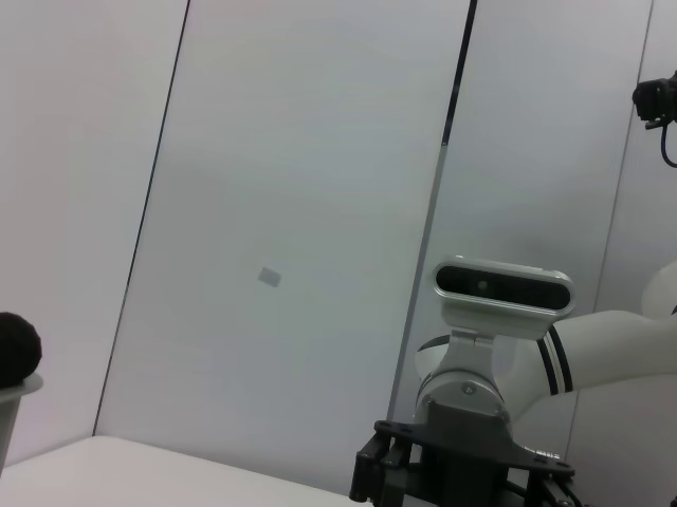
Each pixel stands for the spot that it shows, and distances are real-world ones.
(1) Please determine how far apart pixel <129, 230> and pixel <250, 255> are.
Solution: 6.2 inches
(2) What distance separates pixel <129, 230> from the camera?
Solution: 33.0 inches
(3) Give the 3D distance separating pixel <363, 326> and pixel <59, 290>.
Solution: 14.5 inches
